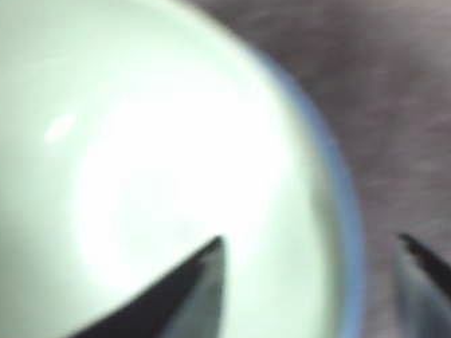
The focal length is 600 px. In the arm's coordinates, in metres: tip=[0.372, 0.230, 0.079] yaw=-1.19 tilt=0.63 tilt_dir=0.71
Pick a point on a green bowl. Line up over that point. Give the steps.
Green bowl: at (74, 216)
Where the gripper would land: (323, 251)
Offset right in the image ≈ -0.091 m
Offset up in the image ≈ 0.012 m
Image right, in the arm's axes = (cos(yaw), sin(yaw)) = (cos(-1.19), sin(-1.19)) = (0.372, -0.928)
Image up, in the arm's axes = (-sin(yaw), cos(yaw)) = (0.928, 0.372)
Move = offset right · image right + offset up · image up = -0.091 · (0.372, -0.928) + 0.012 · (0.928, 0.372) = (-0.023, 0.089) m
New position = tip + move = (0.372, 0.230) + (-0.023, 0.089) = (0.349, 0.319) m
Distance to move = √((-0.023)² + 0.089²) = 0.092 m
Lined up before the move (within 0.02 m)? 0.092 ≥ 0.02, so no
